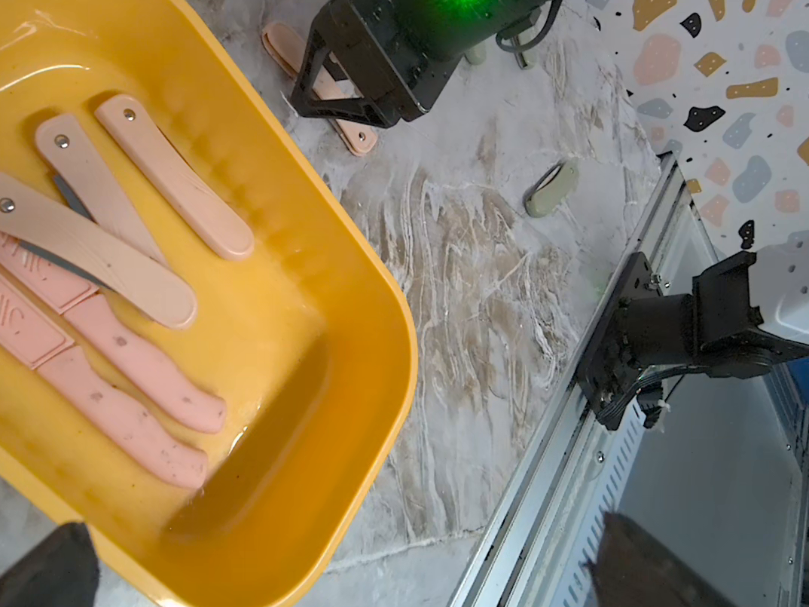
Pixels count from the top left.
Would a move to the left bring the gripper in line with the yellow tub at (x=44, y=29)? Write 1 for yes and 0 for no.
1
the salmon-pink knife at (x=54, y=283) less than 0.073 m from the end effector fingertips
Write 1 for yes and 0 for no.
0
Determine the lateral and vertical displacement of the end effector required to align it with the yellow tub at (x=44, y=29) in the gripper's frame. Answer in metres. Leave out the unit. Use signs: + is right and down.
[-0.129, -0.071]
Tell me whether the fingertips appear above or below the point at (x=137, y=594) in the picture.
above
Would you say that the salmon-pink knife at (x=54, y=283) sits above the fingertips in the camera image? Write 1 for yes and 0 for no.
1
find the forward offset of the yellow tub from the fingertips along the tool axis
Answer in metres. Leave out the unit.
0.173
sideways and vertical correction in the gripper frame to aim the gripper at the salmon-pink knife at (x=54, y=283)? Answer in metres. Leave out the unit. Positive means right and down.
[-0.126, 0.022]
